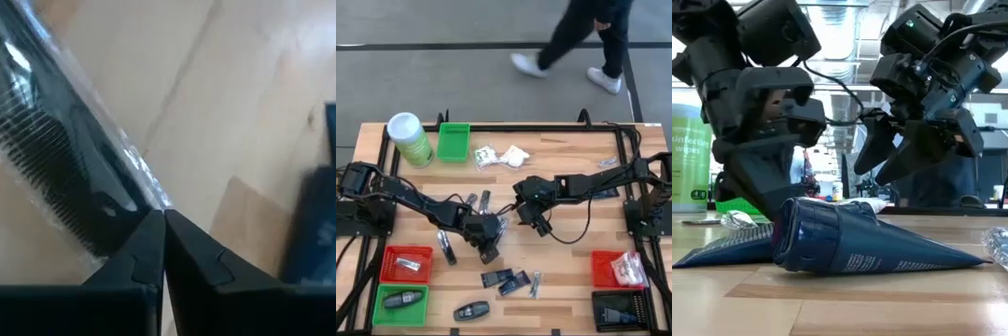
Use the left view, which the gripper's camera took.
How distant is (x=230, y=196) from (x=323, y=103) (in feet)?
0.258

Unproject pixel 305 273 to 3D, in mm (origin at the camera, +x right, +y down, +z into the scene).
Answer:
(61, 48, 141)

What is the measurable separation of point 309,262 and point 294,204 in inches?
1.15

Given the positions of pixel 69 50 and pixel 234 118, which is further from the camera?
pixel 234 118

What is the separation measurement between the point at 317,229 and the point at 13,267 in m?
0.126

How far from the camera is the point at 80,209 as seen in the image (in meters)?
0.099

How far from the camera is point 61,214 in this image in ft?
0.316

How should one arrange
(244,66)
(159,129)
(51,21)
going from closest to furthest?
(51,21) < (159,129) < (244,66)

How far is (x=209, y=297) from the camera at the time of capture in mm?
59

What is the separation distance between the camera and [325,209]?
142 millimetres

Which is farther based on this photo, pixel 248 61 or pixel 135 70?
pixel 248 61

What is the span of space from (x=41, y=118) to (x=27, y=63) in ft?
0.058

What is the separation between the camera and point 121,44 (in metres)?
0.107

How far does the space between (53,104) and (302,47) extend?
12.8 cm

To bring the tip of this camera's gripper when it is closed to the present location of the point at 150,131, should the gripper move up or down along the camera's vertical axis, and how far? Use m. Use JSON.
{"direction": "up", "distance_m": 0.034}

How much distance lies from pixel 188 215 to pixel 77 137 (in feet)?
0.178

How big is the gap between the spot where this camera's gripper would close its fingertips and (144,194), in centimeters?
1.3

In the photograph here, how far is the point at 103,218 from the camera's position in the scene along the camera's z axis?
0.336 ft

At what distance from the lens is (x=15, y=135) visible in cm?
8.8

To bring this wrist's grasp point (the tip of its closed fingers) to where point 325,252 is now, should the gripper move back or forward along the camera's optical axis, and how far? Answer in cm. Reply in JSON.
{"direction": "forward", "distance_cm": 3.0}

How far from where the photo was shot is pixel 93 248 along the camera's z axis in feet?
0.333

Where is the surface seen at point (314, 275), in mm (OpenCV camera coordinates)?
(65, 48, 140)

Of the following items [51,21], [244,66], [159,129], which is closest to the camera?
[51,21]

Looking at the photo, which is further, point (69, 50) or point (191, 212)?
point (191, 212)

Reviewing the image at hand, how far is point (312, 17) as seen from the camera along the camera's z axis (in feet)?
0.530

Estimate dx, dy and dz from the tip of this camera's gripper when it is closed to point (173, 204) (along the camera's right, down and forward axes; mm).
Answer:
(2, -6, 10)

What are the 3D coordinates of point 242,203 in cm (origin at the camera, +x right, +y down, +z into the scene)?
(3.3, 1.6, 13.9)
